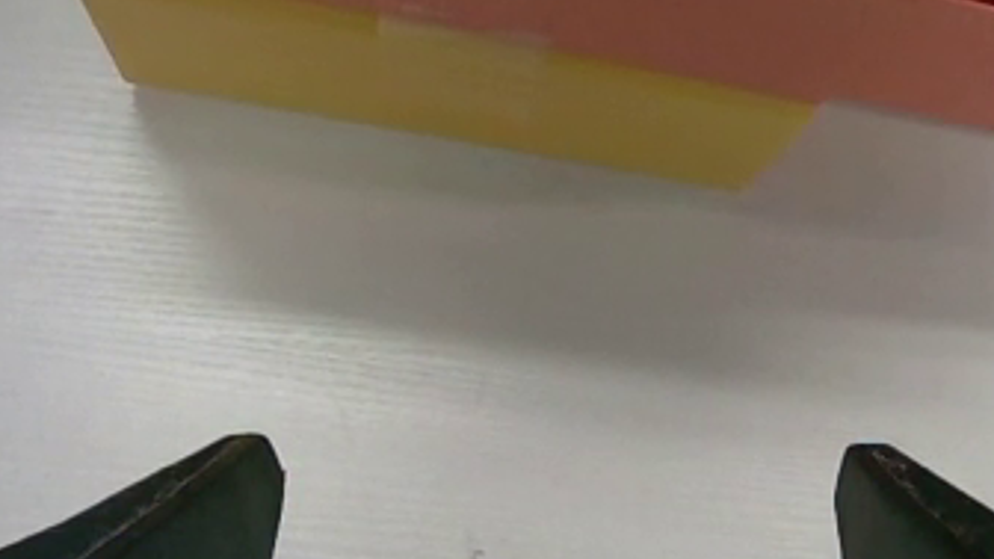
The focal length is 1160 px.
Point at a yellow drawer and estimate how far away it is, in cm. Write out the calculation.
Position in the image: (409, 81)
Opposite edges: (90, 17), (788, 144)
Apparent size = sqrt((788 - 90)^2 + (144 - 17)^2) = 709 px
Actual size ≈ 19.6 cm
Distance from the camera = focal length * actual size / apparent size = 1160 * 19.6 / 709 = 32.1 cm
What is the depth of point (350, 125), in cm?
36.4
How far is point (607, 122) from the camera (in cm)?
33.7
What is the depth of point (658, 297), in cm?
37.1
